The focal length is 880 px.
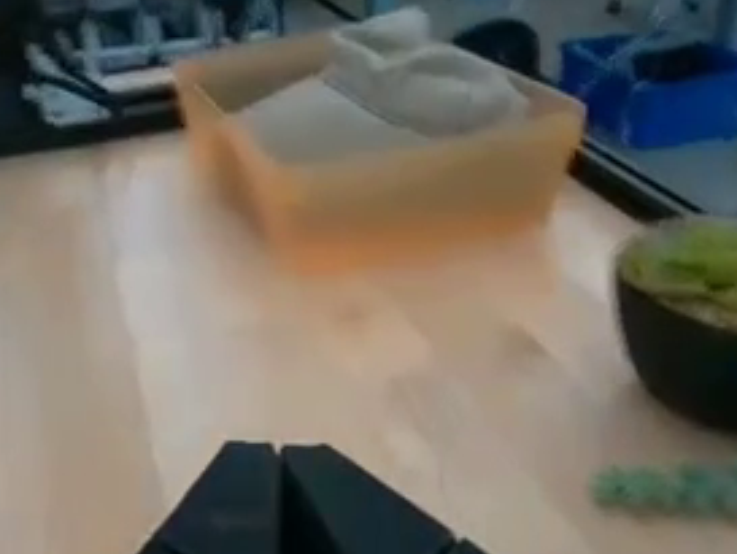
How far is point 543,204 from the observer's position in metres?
0.549

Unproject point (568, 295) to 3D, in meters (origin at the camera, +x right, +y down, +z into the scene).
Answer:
(0.098, 0.010, 0.477)

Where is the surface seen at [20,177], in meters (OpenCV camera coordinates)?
(-0.264, -0.077, 0.637)

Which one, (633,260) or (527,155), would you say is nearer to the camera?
(633,260)

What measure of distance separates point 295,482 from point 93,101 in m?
0.667

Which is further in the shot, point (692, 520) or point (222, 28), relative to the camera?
point (222, 28)

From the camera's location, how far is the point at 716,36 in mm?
3272

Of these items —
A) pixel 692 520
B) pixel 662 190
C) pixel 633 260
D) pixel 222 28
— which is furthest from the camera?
pixel 222 28

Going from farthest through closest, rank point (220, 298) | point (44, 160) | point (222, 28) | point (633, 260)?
point (222, 28) > point (44, 160) > point (220, 298) > point (633, 260)

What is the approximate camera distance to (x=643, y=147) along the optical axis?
112.60 inches

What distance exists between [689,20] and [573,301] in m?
3.339

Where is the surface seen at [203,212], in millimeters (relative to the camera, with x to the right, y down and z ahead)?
(-108, -43, 570)

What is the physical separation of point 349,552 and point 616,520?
285mm

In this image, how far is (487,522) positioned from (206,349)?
0.541 ft

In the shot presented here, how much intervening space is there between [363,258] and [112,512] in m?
0.231

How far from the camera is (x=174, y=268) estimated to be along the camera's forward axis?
0.503m

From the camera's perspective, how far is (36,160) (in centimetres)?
66.5

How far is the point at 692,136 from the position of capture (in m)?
2.868

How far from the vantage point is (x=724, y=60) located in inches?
114.52

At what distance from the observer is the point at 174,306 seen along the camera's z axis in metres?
0.466

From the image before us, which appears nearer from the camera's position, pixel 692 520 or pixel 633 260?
pixel 692 520

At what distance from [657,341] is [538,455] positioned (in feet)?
0.206

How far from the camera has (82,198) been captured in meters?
0.598
